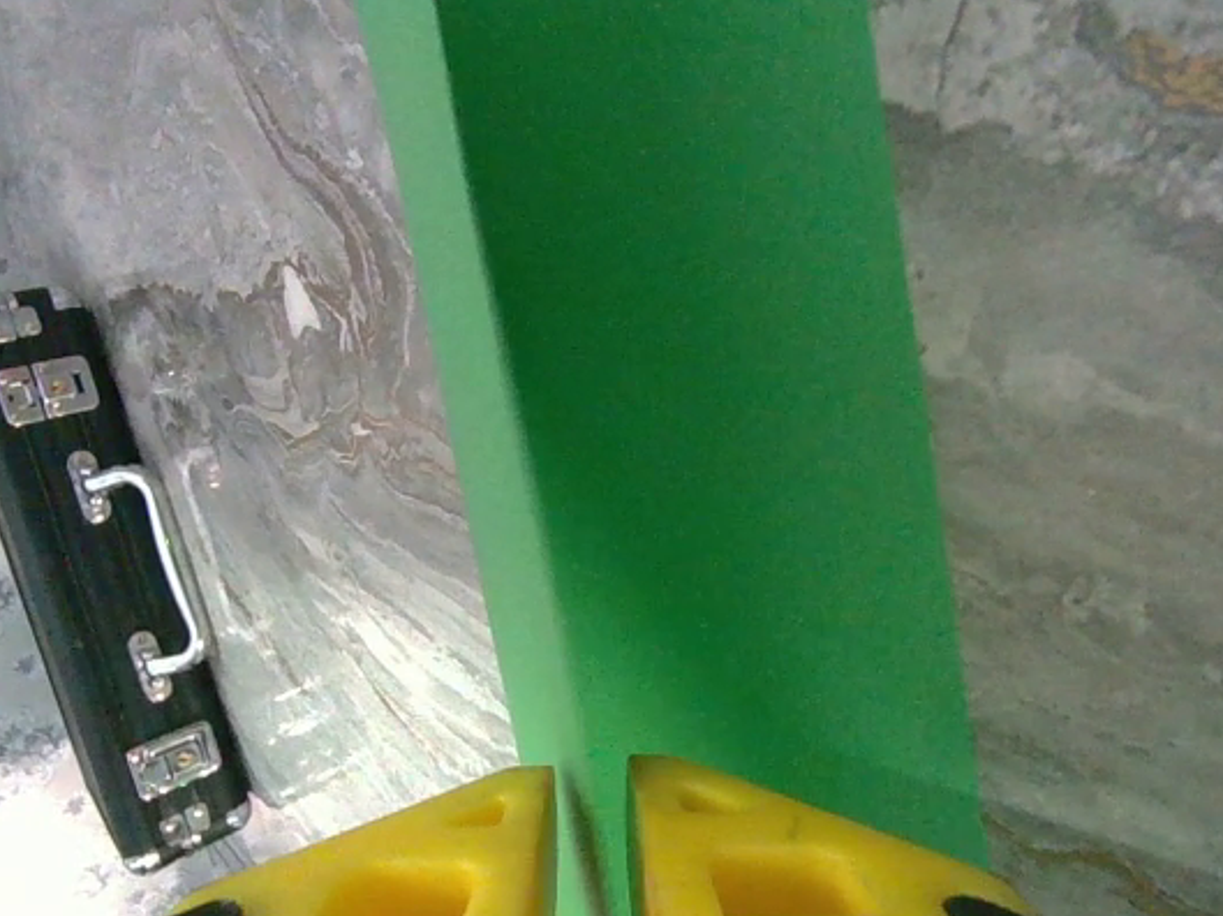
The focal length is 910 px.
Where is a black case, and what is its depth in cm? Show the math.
Location: (42, 415)
Edge pixels: (5, 294), (195, 847)
Size in pixels = √((195 - 5)² + (847 - 294)²) = 585 px
True size ≈ 29.1 cm
Depth = focal length · true size / size in pixels = 910 · 29.1 / 585 = 45.3 cm
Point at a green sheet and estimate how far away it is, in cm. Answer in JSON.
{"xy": [655, 239], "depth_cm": 8.9}
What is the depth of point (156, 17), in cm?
25.0
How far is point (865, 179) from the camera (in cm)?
8.7
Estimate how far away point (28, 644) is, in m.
0.664
